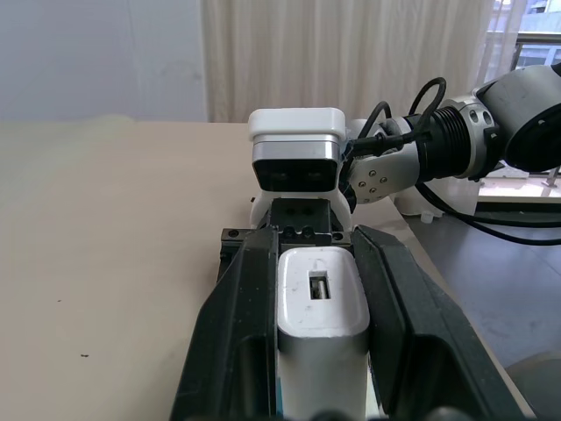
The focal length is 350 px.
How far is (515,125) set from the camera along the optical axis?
242 mm

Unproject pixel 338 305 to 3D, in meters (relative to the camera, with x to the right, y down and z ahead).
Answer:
(0.013, 0.021, 0.078)

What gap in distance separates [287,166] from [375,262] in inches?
4.04

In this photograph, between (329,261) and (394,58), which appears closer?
(329,261)

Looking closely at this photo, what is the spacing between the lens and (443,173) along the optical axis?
27.8 centimetres

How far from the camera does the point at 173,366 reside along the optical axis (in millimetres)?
188

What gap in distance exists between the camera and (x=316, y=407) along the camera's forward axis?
8.1 centimetres

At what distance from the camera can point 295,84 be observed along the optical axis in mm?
1392

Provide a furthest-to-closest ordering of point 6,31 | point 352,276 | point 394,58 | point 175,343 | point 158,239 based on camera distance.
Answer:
point 394,58 → point 6,31 → point 158,239 → point 175,343 → point 352,276

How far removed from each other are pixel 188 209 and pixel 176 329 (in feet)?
0.549

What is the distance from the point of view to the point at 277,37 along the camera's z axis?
1.306 m

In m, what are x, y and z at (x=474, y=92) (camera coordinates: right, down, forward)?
(0.154, -0.095, 0.271)

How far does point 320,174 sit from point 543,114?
0.569 feet

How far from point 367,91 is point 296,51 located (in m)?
0.321

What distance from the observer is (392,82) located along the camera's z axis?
1346 millimetres

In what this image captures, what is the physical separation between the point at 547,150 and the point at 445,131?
70 millimetres

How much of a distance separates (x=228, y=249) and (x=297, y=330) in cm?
13.1

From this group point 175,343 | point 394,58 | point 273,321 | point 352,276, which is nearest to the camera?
point 273,321

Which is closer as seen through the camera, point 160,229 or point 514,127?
point 514,127

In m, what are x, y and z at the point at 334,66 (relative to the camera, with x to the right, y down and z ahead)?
(0.208, -0.570, 1.339)

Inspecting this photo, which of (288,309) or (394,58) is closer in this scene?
(288,309)

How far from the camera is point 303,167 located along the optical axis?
174 mm

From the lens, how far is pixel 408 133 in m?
0.239
